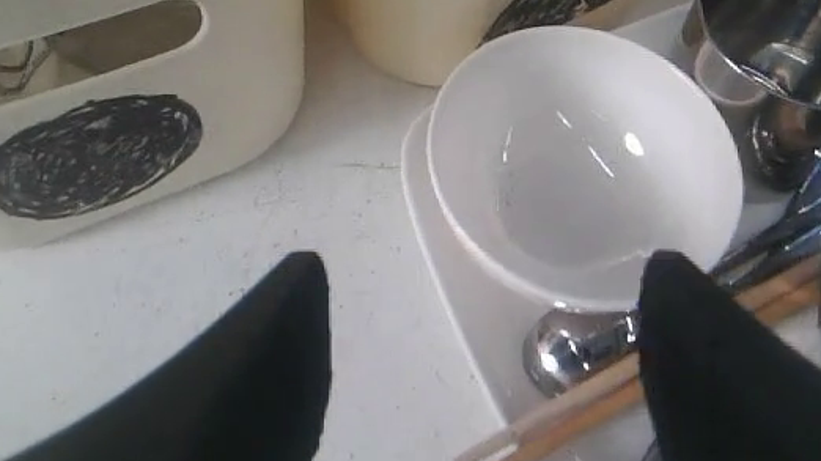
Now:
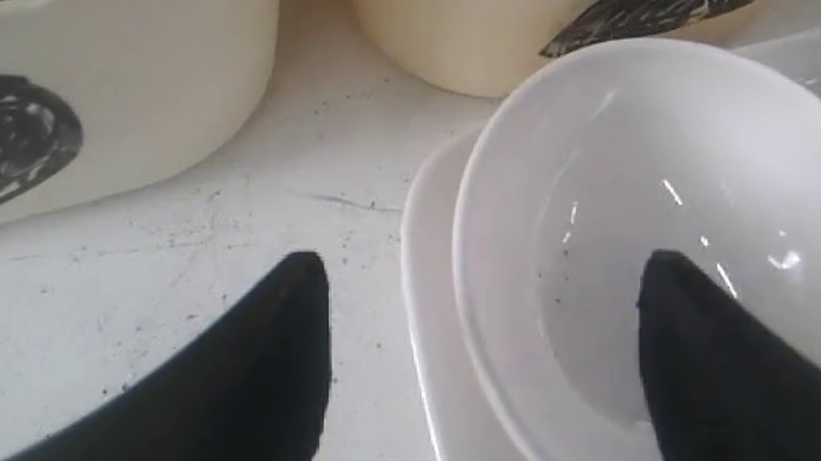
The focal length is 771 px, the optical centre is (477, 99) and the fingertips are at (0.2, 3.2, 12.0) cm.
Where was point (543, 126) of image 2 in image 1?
[473, 89]
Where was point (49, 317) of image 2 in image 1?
[187, 255]
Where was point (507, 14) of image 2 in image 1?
[448, 27]
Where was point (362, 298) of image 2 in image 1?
[383, 222]
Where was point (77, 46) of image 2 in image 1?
[203, 73]
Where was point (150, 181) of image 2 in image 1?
[237, 165]
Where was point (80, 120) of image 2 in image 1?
[202, 121]
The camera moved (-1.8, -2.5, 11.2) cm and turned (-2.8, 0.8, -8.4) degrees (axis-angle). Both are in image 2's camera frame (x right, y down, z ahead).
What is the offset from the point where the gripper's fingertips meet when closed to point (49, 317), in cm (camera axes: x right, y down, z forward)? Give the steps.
In image 1: (187, 255)
Lens distortion: small
Corrected for the turn = (187, 255) rotated by (2.8, -0.8, 8.4) degrees = (160, 172)
Shift in y = 172 - 317 = -145 px
Pixels from centre = 172 - 99 = 73 px
Depth = (focal length × move down - pixels from centre × move ahead) / shift = (771 × (-2.5) - 73 × 11.2) / (-145) = (-1927.5 - 817.6) / (-145) = -2745.1 / (-145) = 18.9 cm
Right of the camera ≈ -10.3 cm
Down from the camera ≈ 5.3 cm
From the fingertips = (right, down, depth) - fingertips = (-10.3, 5.3, 18.9) - (0.2, 3.2, 12.0) = (-10.5, 2.1, 6.9) cm
Between the fingers? no
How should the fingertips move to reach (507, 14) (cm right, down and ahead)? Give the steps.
In image 1: (448, 27)
Lens distortion: small
Corrected for the turn = (448, 27) rotated by (2.8, -0.8, 8.4) degrees = (451, -15)
Shift in x = 451 - 507 = -56 px
Pixels from centre = 451 - 477 = -26 px
Depth = (focal length × move right - pixels from centre × move ahead) / shift = (771 × (-1.8) - (-26) × 11.2) / (-56) = (-1387.8 - (-291.2)) / (-56) = -1096.6 / (-56) = 19.6 cm
Right of the camera = (x - centre x) × depth / focal length = (507 - 477) × 19.6 / 771 = 0.8 cm
Down from the camera = (y - centre y) × depth / focal length = (14 - 99) × 19.6 / 771 = -2.2 cm
From the fingertips = (right, down, depth) - fingertips = (0.8, -2.2, 19.6) - (0.2, 3.2, 12.0) = (0.6, -5.4, 7.6) cm
Between the fingers? no
